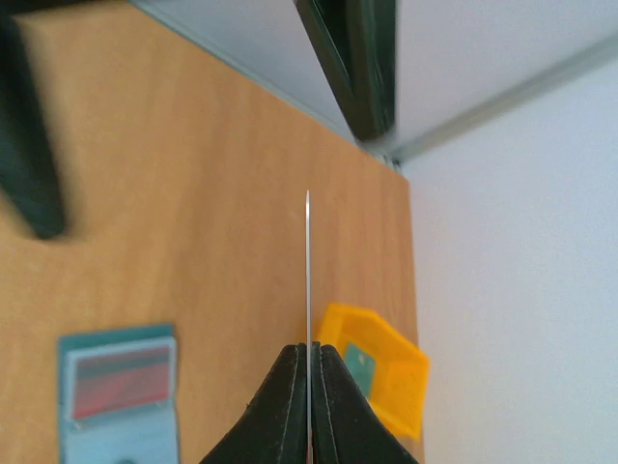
the surface at [32, 140] camera depth: 85 millimeters
the surface at [89, 247] camera depth: 385 millimeters
the surface at [162, 80] camera depth: 498 millimeters
the surface at [401, 26] camera depth: 579 millimeters
the surface at [559, 266] camera depth: 554 millimeters
the surface at [53, 299] camera depth: 352 millimeters
